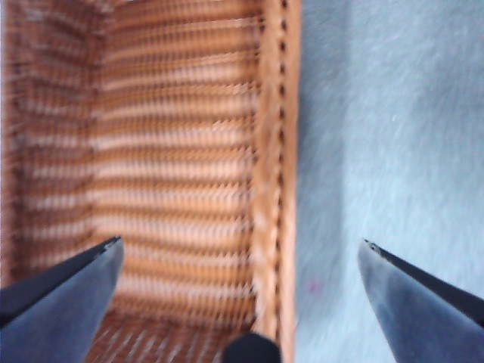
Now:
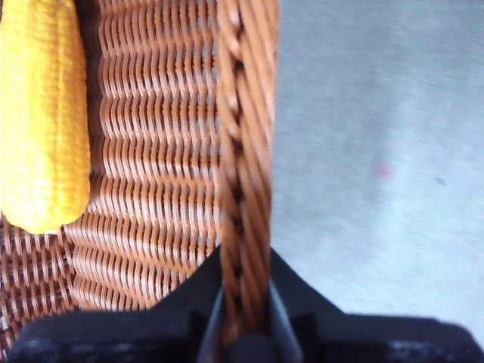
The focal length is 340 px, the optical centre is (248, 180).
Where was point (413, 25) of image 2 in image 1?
[321, 132]
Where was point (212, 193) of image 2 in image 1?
hidden
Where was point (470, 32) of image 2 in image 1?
[379, 136]
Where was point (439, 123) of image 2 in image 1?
[360, 228]
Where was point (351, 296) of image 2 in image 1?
out of view
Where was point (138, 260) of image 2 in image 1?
out of view
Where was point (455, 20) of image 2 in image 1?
[362, 124]
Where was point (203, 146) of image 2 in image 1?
hidden
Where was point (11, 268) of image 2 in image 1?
out of view
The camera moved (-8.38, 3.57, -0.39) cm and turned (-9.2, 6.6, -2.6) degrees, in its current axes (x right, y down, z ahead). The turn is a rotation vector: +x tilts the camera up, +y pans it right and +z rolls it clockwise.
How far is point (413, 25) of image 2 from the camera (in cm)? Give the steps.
Same point in image 1: (321, 132)
Lens distortion: small
Corrected for the turn = (321, 132) rotated by (9.2, -6.6, 2.6) degrees = (286, 79)
Shift in x = 286 − 413 = -127 px
Pixels from centre = 286 − 248 = 38 px
Depth = (focal length × move right − pixels from centre × move ahead) ÷ shift = (340 × (-8.38) − 38 × (-0.39)) ÷ (-127) = (-2849.2 − (-14.82)) ÷ (-127) = -2834.38 ÷ (-127) = 22.3 cm
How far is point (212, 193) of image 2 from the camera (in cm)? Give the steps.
Same point in image 1: hidden, so can't triangulate
Estimated depth ≈ 16.8 cm
